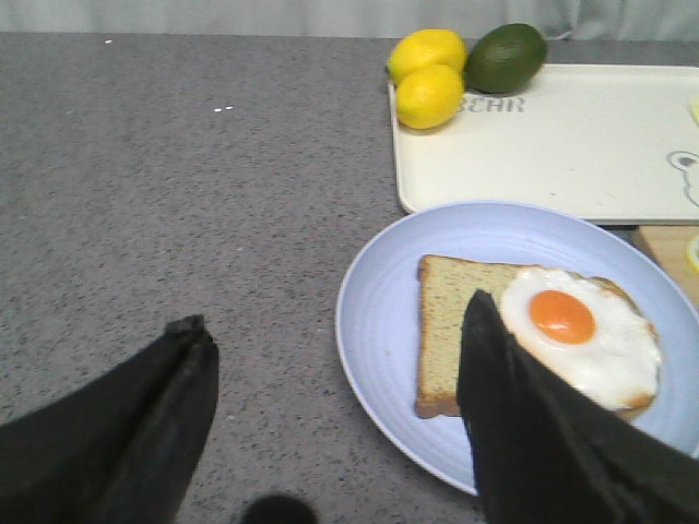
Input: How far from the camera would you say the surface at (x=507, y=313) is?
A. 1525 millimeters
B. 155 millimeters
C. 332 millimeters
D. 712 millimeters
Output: C.
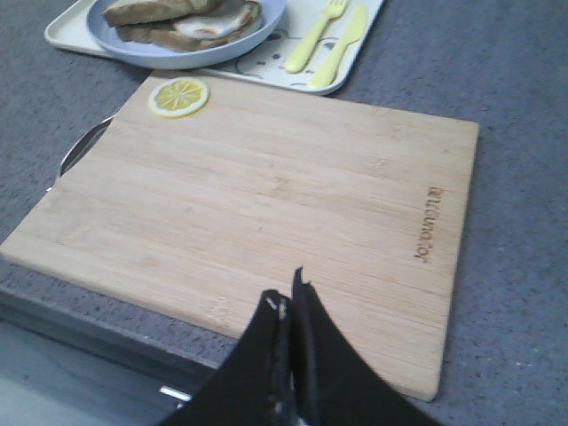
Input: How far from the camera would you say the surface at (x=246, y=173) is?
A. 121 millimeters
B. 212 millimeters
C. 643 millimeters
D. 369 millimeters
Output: D.
